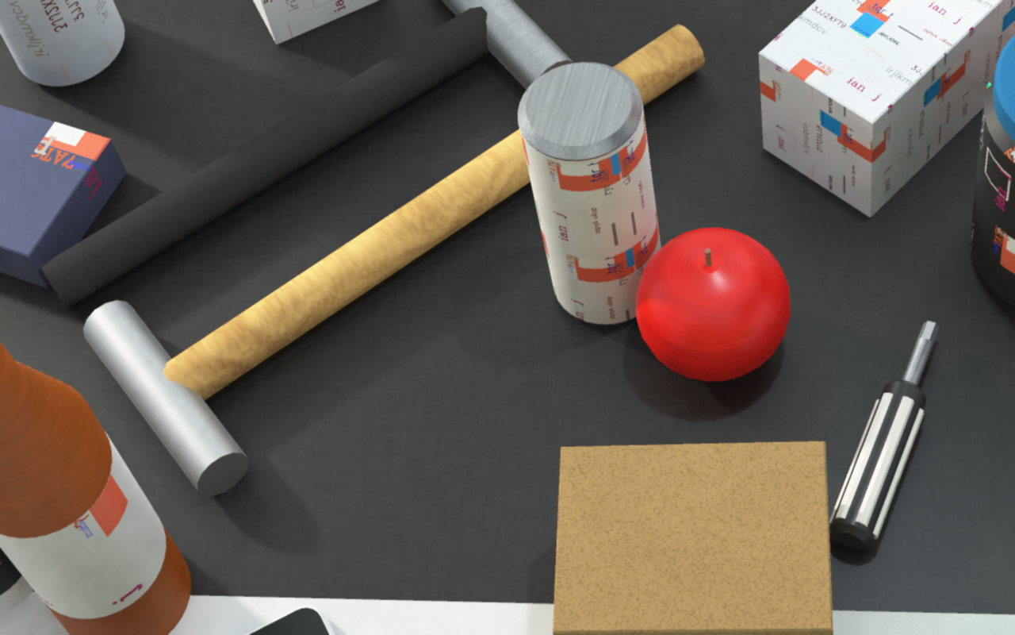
Between the screwdriver at pixel 882,452 and the surface at 299,59, the lens is nearest to the screwdriver at pixel 882,452.
The real-world distance between the can at pixel 591,186 and the hammer at pixel 321,291 is approximately 164 mm.
Depth-wise, the hammer at pixel 321,291 exceeds the box at pixel 693,540 by 147 mm.
